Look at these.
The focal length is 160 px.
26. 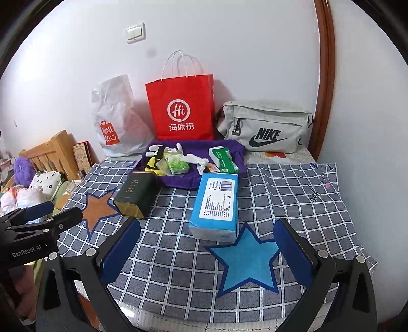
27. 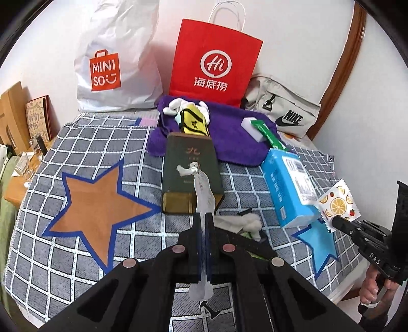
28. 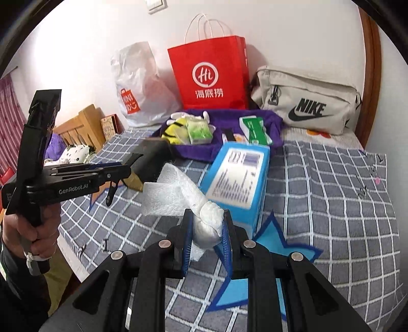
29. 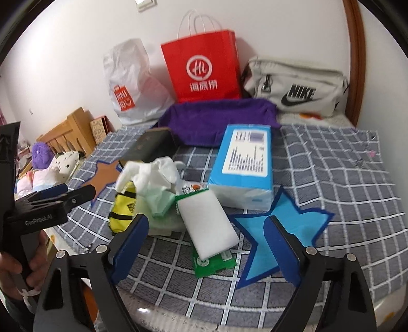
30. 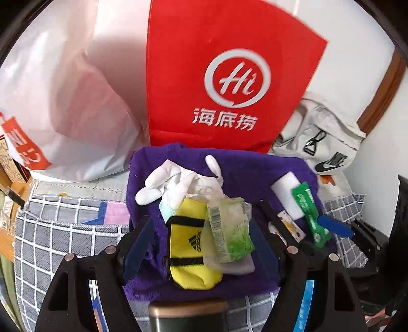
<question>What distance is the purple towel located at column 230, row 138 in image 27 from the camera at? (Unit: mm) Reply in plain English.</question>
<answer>Depth: 376 mm.</answer>
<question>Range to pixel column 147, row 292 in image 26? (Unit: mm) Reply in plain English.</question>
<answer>220 mm.</answer>
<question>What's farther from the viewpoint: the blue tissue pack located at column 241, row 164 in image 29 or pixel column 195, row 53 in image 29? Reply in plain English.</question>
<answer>The farther one is pixel column 195, row 53 in image 29.</answer>
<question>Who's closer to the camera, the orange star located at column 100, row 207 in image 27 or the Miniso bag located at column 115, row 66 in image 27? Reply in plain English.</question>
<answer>That's the orange star.</answer>
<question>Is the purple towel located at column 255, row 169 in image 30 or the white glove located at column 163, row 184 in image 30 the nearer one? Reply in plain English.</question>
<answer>The white glove is closer to the camera.</answer>
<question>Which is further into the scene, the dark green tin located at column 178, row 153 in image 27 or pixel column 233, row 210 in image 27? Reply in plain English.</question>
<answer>Pixel column 233, row 210 in image 27.</answer>
